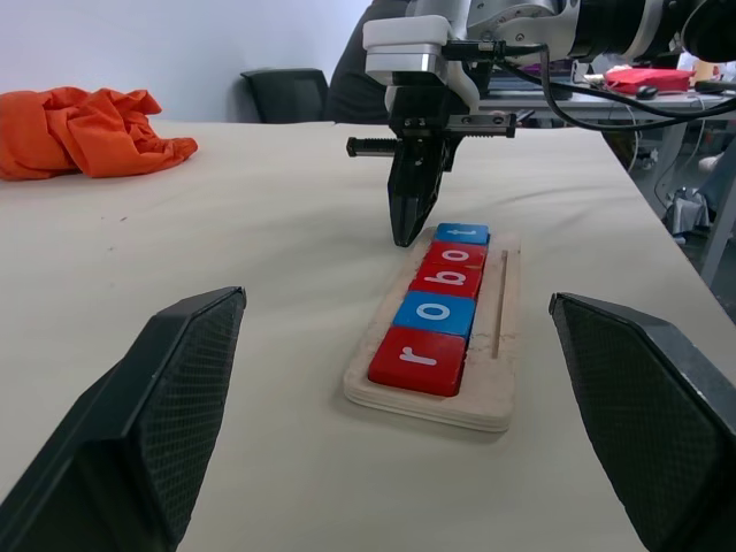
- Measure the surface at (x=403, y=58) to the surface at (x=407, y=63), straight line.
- 0.4 cm.
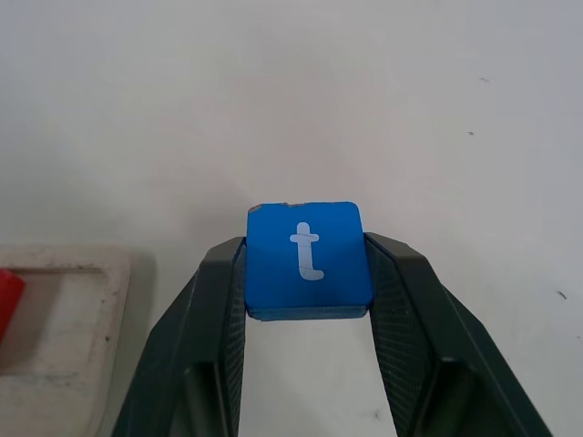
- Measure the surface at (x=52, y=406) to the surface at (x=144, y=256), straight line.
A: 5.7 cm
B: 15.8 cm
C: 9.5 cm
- A
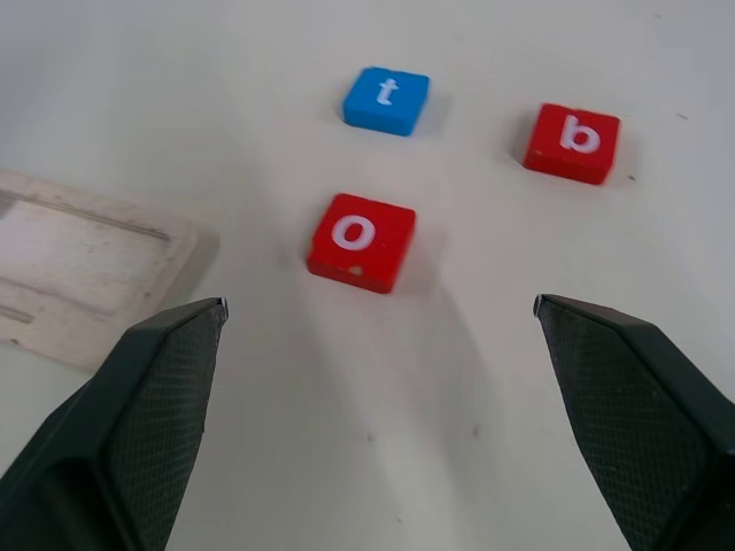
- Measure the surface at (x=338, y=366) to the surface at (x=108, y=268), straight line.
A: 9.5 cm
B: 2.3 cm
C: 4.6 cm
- A
